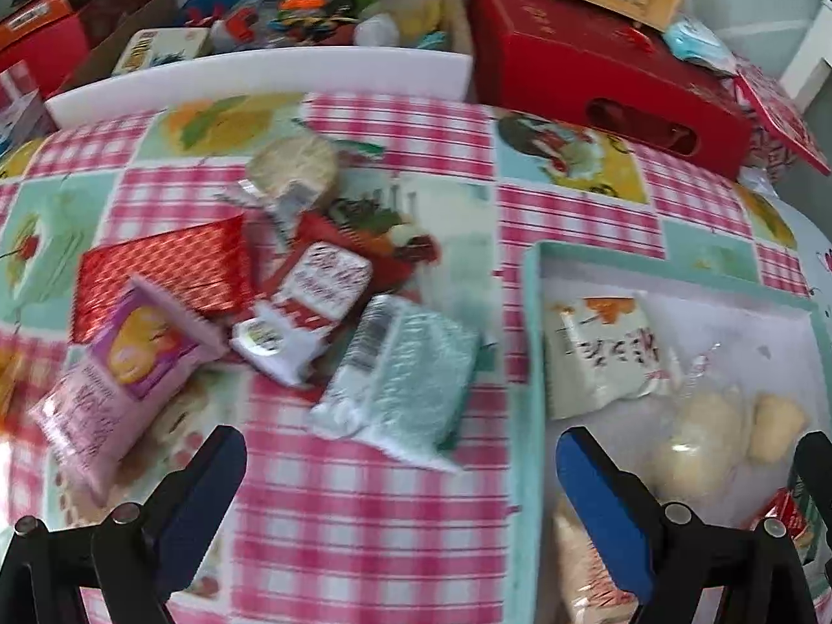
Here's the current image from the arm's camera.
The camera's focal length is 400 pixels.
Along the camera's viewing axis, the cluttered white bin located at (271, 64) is 24.4 centimetres out.
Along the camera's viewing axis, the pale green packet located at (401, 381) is 15.9 centimetres out.
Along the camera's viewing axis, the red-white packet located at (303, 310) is 17.0 centimetres out.
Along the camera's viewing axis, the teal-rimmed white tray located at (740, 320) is 20.7 centimetres out.
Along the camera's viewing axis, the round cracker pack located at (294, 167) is 19.8 centimetres out.
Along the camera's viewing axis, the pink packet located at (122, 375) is 14.0 centimetres out.
